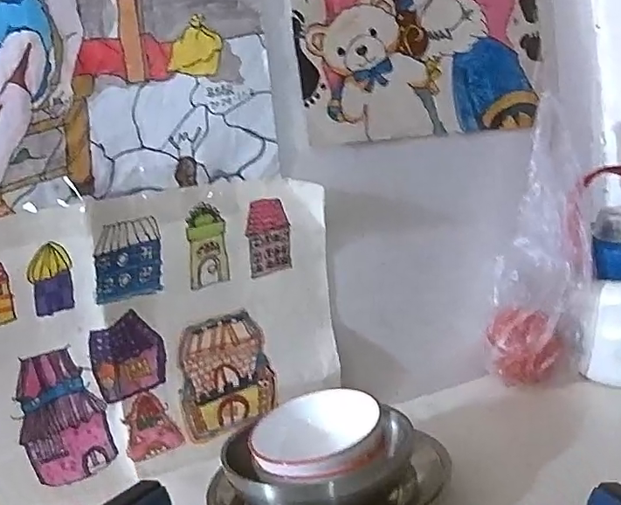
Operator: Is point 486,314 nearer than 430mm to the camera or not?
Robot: no
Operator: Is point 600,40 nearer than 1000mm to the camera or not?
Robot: yes
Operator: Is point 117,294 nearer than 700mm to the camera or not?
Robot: yes
